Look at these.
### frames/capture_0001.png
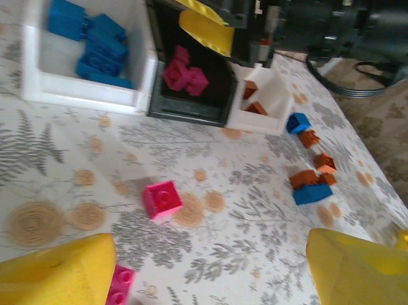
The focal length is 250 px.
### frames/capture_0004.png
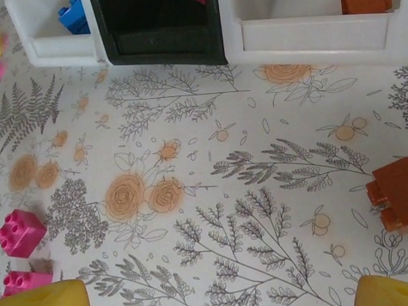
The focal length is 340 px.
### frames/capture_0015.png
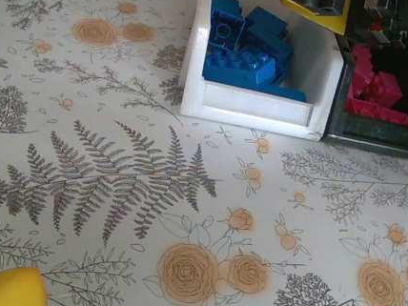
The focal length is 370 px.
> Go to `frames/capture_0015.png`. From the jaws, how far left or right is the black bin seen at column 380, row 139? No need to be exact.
14 centimetres to the right
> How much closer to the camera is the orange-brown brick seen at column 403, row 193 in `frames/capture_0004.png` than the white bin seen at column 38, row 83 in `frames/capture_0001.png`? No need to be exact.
7 centimetres
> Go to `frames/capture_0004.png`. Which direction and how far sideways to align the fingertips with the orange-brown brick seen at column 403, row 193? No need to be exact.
9 centimetres to the right
